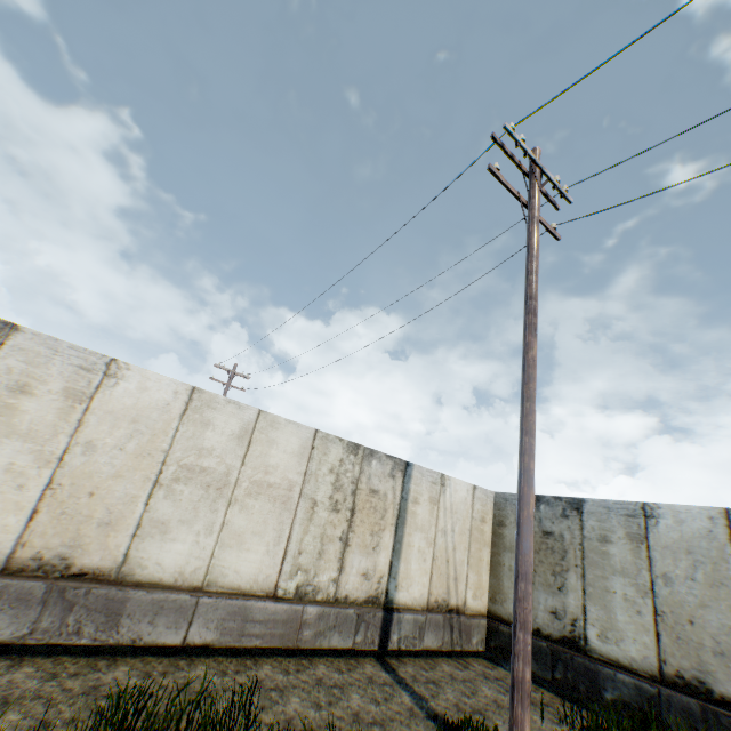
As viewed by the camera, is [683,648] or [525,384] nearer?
[525,384]

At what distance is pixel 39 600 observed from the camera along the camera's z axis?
4.57 meters

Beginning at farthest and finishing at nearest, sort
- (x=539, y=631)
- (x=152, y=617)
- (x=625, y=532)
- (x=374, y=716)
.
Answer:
1. (x=539, y=631)
2. (x=625, y=532)
3. (x=152, y=617)
4. (x=374, y=716)

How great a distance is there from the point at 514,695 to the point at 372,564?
3.74 metres

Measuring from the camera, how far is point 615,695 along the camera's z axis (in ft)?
21.6

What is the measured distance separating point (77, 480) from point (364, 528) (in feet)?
16.4

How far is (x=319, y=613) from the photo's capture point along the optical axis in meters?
6.57

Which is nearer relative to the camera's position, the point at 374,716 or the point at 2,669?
the point at 2,669

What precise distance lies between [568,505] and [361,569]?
500cm

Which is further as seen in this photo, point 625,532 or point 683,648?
point 625,532

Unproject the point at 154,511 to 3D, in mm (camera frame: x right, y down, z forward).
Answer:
(-3169, 2190, 5496)

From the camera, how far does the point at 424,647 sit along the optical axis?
770 centimetres

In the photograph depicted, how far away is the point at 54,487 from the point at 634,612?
9871 millimetres

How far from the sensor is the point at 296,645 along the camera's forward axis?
6227mm

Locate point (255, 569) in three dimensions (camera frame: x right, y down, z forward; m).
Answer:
(-1.85, 3.42, 6.14)

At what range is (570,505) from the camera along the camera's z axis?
8438 mm

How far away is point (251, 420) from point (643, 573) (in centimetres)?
793

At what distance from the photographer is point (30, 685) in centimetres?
393

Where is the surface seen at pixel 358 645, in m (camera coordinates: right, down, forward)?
(-0.14, 5.26, 6.86)

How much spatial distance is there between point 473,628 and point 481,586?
36.2 inches

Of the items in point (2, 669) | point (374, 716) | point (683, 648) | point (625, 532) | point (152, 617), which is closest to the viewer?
point (2, 669)

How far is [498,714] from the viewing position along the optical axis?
578cm

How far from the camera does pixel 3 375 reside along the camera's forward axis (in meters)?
4.85
